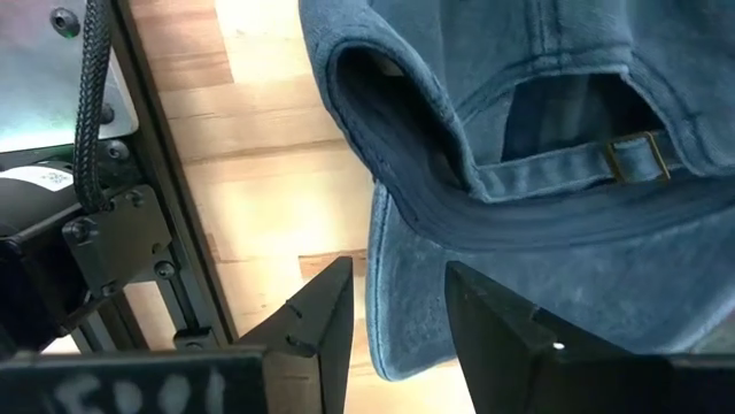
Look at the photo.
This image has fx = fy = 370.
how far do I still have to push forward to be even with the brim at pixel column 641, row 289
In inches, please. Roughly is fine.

2

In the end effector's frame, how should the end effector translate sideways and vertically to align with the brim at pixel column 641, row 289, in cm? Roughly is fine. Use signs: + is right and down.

+12, +4

